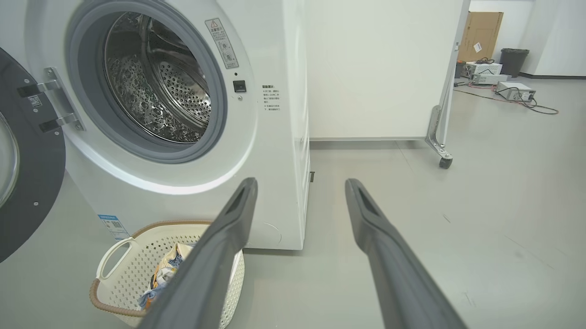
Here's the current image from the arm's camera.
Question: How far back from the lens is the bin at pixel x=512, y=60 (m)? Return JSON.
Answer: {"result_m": 2.229}

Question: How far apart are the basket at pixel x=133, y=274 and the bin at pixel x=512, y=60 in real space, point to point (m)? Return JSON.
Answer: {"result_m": 3.447}

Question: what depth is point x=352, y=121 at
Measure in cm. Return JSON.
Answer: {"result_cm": 102.6}

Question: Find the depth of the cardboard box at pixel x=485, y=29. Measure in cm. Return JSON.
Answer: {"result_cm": 224.7}

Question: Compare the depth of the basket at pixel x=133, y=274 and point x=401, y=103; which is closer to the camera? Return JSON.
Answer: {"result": "basket at pixel x=133, y=274"}

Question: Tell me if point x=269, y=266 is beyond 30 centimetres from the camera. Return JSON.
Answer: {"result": true}

